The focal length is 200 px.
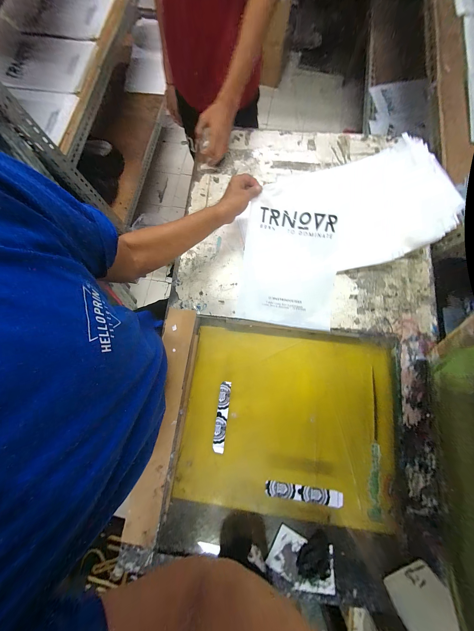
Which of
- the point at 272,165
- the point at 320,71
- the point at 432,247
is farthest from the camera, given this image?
the point at 320,71

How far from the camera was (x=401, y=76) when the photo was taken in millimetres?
1203

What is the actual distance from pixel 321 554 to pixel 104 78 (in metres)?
1.60

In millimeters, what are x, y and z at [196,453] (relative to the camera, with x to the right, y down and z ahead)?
(-103, 354, 509)

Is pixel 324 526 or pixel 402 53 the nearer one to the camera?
pixel 324 526

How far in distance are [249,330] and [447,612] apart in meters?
0.59

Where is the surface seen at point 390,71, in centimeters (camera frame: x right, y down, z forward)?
(94.2, -150.3, 122.6)

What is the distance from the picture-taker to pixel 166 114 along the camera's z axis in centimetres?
150.2

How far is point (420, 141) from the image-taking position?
0.52 m

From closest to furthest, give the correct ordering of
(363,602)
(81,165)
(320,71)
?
(363,602)
(81,165)
(320,71)

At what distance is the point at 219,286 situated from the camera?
0.56 metres

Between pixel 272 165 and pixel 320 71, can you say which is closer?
pixel 272 165

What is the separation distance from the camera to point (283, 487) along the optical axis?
1.475 ft

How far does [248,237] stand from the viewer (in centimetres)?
53.1

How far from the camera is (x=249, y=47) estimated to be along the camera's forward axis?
1.545 feet

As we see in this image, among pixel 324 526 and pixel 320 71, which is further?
pixel 320 71

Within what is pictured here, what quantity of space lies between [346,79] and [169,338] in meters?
2.34

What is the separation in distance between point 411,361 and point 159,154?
2.05m

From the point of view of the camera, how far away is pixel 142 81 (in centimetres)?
123.5

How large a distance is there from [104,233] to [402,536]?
2.640 ft

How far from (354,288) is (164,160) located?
5.874 ft

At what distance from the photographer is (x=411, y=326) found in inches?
20.12

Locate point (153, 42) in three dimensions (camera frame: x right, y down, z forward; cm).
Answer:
(-49.8, -163.8, 119.3)
